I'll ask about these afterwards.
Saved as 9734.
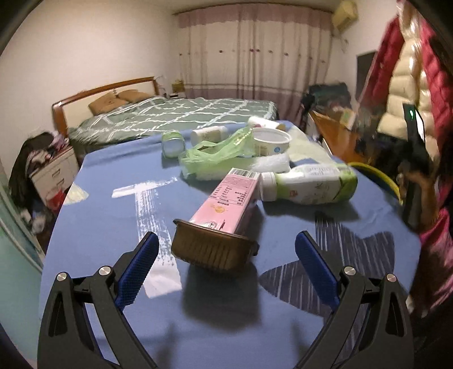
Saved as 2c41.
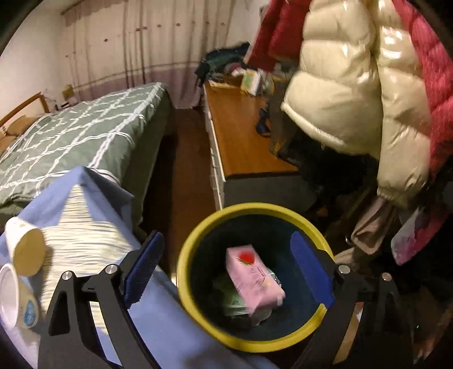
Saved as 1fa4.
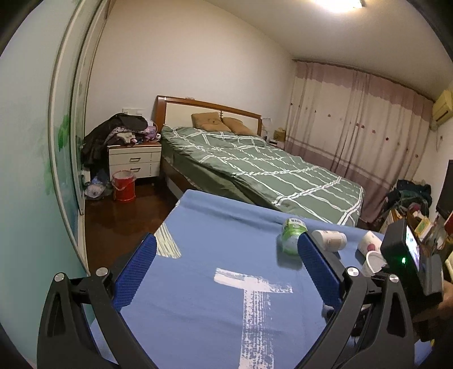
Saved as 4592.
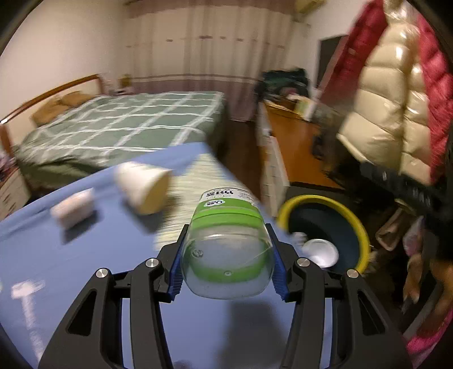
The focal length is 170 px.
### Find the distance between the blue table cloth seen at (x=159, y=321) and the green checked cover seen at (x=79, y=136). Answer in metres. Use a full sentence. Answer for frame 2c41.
The blue table cloth seen at (x=159, y=321) and the green checked cover seen at (x=79, y=136) sit about 1.108m from each other.

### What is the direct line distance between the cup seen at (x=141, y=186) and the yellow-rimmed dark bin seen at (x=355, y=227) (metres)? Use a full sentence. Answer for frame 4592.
Measured in 3D, the distance from the cup seen at (x=141, y=186) to the yellow-rimmed dark bin seen at (x=355, y=227) is 0.470m.

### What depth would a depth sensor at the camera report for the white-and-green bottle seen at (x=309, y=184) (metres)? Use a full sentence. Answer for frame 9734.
The depth of the white-and-green bottle seen at (x=309, y=184) is 0.217m.

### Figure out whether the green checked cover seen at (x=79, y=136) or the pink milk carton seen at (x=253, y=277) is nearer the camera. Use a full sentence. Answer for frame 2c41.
Of the pink milk carton seen at (x=253, y=277) and the green checked cover seen at (x=79, y=136), the shallower in depth is the pink milk carton.

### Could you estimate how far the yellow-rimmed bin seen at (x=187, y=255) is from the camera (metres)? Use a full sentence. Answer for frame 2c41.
The yellow-rimmed bin seen at (x=187, y=255) is at a depth of 0.219m.

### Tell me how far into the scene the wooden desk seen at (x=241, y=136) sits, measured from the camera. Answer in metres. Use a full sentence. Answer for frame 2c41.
Along the camera's viewing axis, the wooden desk seen at (x=241, y=136) is 0.724m out.

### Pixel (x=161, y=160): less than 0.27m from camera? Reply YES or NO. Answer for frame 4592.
NO

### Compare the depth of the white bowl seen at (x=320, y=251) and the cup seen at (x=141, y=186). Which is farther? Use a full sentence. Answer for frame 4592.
From the camera's viewpoint, the farther of the white bowl seen at (x=320, y=251) and the cup seen at (x=141, y=186) is the white bowl.

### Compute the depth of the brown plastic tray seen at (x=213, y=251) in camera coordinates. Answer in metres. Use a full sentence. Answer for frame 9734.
The distance between the lens and the brown plastic tray seen at (x=213, y=251) is 0.119m.

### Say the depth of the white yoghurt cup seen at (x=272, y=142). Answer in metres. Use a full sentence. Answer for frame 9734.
The depth at the white yoghurt cup seen at (x=272, y=142) is 0.297m.

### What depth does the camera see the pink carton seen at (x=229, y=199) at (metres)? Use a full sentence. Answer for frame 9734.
The pink carton seen at (x=229, y=199) sits 0.161m from the camera.

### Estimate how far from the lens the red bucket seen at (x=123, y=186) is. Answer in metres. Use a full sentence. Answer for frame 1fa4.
By my estimate, the red bucket seen at (x=123, y=186) is 1.428m from the camera.

